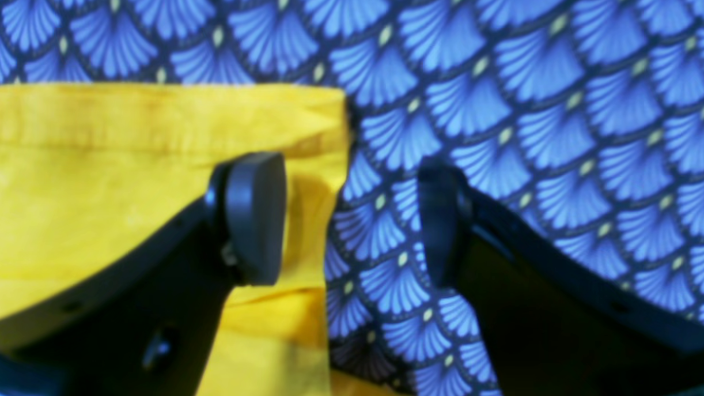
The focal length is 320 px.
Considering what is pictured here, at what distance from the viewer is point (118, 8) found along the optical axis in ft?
0.366

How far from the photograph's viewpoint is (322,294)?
133mm

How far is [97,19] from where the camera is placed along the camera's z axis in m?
0.112

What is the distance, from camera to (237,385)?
0.130 meters

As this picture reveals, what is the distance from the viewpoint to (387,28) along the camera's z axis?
11.4 cm

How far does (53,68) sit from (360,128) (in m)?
0.117

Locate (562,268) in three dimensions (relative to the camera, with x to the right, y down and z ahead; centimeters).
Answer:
(4.2, 1.4, 6.2)

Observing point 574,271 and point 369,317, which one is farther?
point 369,317

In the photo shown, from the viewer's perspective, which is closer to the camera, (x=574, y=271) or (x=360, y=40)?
(x=574, y=271)

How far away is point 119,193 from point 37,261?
0.046 meters

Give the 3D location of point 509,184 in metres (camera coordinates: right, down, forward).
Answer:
(0.063, -0.005, 0.126)

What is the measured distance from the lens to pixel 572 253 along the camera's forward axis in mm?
133

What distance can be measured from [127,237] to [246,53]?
0.087 meters

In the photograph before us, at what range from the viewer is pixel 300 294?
5.20 inches

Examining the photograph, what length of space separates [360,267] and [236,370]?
0.066 meters

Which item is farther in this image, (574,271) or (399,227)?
(399,227)

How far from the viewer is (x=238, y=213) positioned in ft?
0.262

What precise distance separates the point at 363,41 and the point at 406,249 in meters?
0.082

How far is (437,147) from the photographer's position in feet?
0.402

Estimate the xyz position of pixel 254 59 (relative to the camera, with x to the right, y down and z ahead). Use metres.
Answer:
(-0.036, -0.051, 0.115)

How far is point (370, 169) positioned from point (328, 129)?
0.022 m
